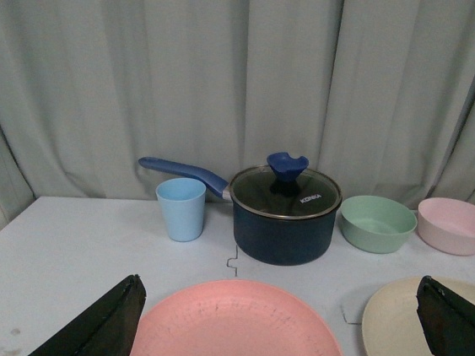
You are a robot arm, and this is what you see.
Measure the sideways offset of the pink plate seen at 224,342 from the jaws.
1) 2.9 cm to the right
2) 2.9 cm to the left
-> 2
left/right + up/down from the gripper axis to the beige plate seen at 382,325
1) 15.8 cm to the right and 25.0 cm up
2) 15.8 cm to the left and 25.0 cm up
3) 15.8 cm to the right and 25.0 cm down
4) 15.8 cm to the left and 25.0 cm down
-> 3
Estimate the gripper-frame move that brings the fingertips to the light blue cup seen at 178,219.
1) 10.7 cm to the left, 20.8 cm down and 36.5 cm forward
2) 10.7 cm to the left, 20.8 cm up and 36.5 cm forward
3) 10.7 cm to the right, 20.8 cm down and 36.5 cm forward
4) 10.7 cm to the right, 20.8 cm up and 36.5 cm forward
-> 1
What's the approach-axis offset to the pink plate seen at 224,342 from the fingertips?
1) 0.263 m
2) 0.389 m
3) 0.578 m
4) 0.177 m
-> 4
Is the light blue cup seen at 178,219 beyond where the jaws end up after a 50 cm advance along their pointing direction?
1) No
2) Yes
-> 1
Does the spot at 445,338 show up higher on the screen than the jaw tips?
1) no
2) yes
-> 1
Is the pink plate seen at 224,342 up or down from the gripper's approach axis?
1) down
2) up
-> 1
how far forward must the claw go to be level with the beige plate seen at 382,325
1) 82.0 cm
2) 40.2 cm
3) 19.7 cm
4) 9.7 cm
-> 3
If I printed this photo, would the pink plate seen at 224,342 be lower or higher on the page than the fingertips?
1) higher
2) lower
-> 2
